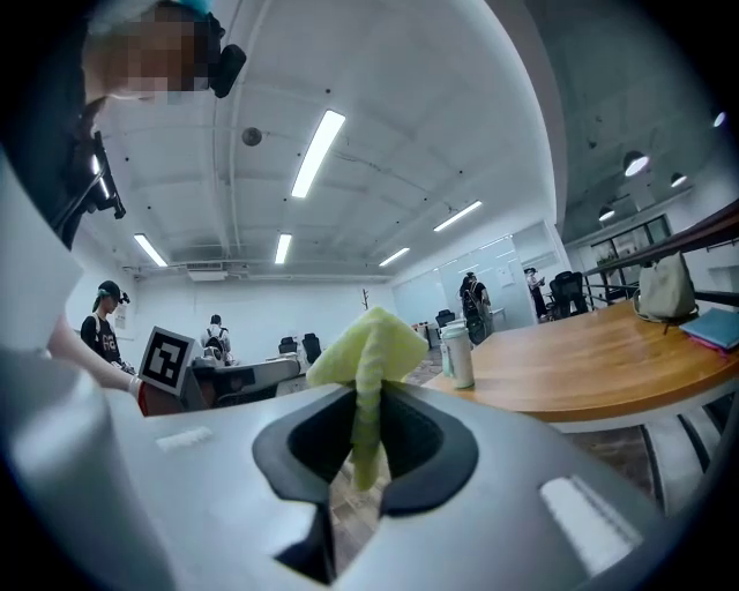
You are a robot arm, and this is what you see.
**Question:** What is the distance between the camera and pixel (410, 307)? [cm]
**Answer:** Close to 596.2 centimetres.

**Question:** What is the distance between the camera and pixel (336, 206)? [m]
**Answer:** About 3.609 metres from the camera.

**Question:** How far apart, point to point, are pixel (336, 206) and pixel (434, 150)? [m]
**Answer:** Best guess: 2.296 metres.

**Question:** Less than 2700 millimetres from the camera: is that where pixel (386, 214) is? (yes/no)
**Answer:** no

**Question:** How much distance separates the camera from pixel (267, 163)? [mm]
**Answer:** Around 2152 millimetres.

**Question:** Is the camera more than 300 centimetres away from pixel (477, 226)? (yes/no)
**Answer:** yes

